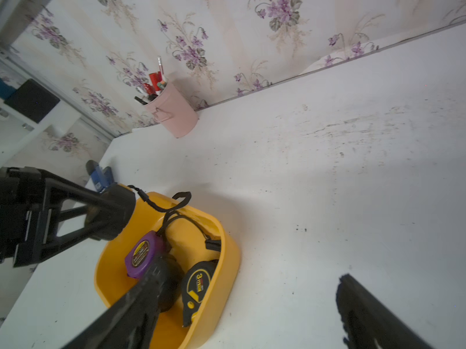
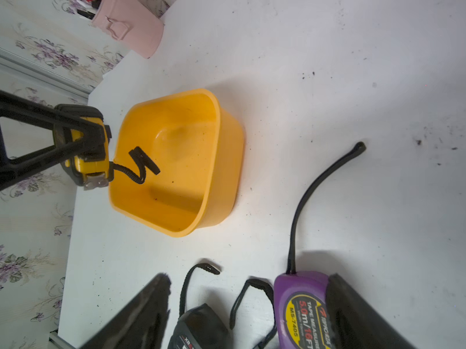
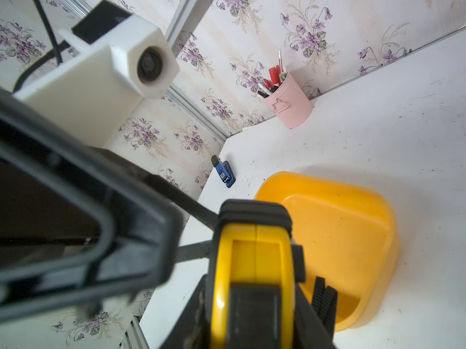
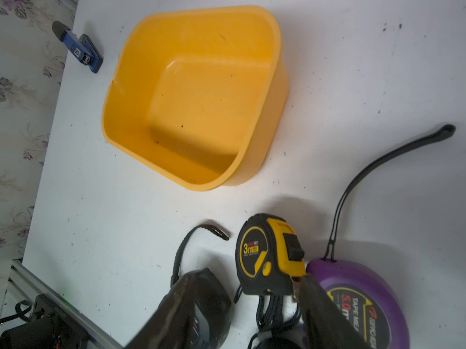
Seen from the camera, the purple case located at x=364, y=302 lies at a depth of 12.7 centimeters.
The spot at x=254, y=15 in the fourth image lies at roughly 17.3 centimeters from the camera.
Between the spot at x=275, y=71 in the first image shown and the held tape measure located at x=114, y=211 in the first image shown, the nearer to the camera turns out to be the held tape measure located at x=114, y=211 in the first image shown.
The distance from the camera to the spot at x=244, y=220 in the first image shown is 32.0 centimeters.
